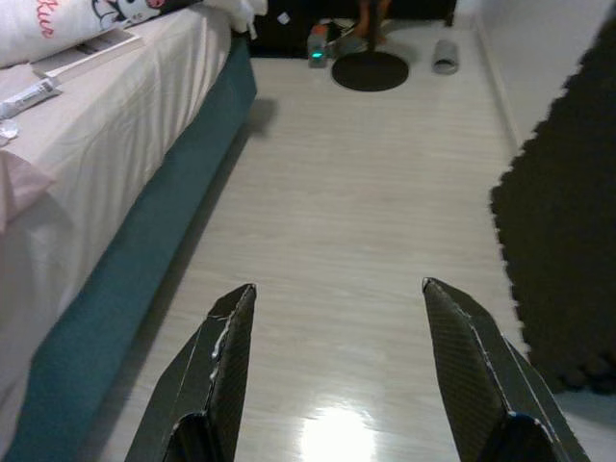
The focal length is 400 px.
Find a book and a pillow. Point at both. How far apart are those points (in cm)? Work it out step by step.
Book: at (67, 64), depth ≈ 74.1 cm
Pillow: at (24, 183), depth ≈ 49.4 cm
Difference in the image plane ≈ 27.2 cm
Depth difference = 74.1 − 49.4 = 24.7 cm
Distance = √(difference in the image plane² + depth difference²) = √(27.2² + 24.7²) = 36.7 cm
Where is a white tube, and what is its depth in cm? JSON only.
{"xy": [45, 89], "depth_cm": 67.4}
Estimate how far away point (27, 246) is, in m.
0.508
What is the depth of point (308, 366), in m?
0.795
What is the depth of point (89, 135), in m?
0.625
